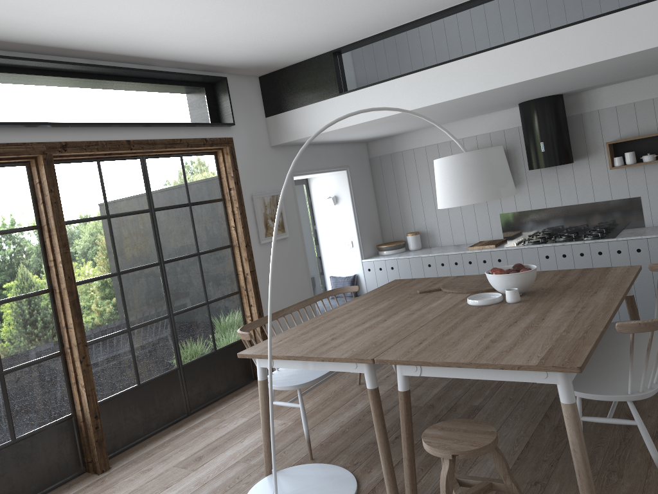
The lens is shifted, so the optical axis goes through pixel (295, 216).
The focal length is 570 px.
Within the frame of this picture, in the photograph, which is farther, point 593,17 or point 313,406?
point 313,406

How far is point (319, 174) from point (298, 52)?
1836mm

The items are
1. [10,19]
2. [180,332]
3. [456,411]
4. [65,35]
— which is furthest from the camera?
[180,332]

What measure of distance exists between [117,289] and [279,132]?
7.27 ft

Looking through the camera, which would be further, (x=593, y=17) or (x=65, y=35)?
(x=593, y=17)

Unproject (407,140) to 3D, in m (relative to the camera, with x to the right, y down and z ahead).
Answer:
(1.33, -0.91, 6.81)

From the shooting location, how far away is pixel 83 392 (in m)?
3.80

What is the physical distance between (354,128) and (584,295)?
106 inches

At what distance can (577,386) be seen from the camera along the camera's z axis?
2.75 m

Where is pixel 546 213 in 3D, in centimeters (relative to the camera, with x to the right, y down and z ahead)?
(262, -3, 596)

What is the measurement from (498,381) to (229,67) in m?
3.41

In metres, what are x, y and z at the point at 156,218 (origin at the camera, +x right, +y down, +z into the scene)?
(-1.13, 0.01, 4.60)

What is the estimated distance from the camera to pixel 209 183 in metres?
5.12

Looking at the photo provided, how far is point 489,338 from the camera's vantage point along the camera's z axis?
2.80 meters

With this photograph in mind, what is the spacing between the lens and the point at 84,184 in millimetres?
4130

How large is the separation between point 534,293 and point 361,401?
1547mm

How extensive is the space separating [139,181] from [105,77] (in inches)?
32.8

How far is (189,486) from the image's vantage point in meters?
3.41

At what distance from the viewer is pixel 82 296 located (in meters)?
4.01

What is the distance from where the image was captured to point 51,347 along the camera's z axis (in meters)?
3.79

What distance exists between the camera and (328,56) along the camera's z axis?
201 inches

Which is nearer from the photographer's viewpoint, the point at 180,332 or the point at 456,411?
the point at 456,411

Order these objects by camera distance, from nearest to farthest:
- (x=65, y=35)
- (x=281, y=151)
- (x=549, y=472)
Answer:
(x=549, y=472) → (x=65, y=35) → (x=281, y=151)
